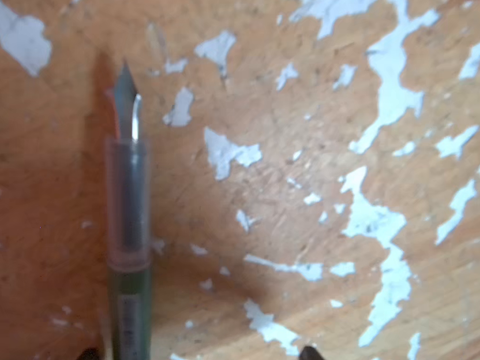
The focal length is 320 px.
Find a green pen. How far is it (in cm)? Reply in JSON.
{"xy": [125, 149], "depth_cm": 7.5}
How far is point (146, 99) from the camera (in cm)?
7.4
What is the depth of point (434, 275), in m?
0.116
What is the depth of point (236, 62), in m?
0.076
